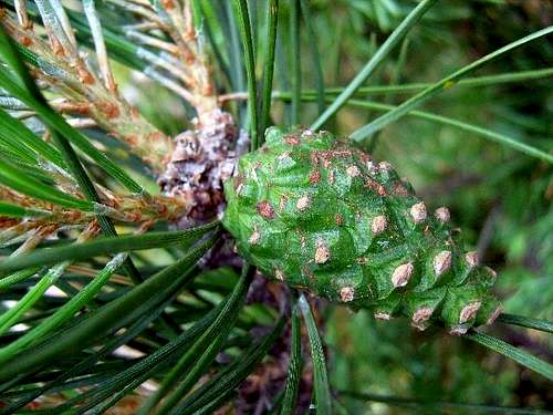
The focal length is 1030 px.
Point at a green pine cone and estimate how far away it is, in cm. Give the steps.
Position in the image: (354, 232)
Edges: (239, 170), (498, 312)
Size in the image = √((498 − 239)² + (312 − 170)²) = 295 px
True size ≈ 4.3 cm
Depth = focal length × true size / size in the image = 1030 × 4.3 / 295 = 15.0 cm
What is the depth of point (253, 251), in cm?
15.3
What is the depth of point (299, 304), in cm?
16.5
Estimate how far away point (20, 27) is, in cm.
15.4
